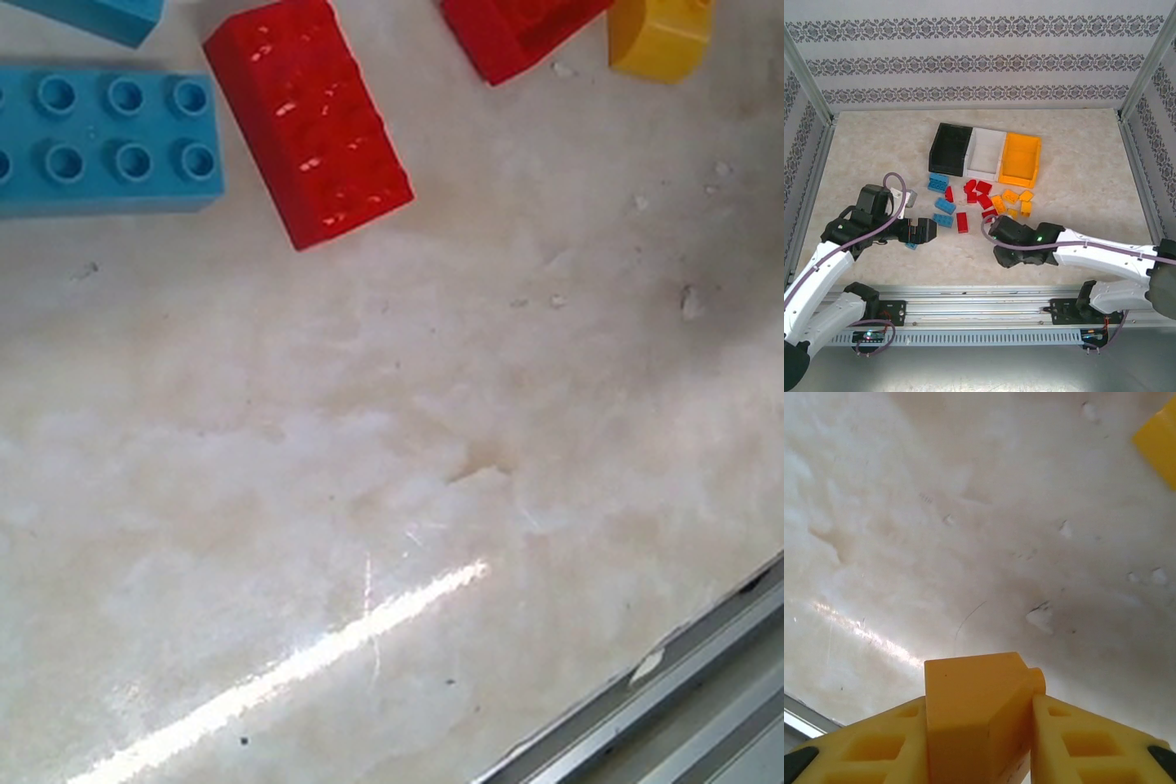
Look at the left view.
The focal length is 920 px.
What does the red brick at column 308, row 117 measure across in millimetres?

37

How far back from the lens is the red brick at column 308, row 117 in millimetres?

246

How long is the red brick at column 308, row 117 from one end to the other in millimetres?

64

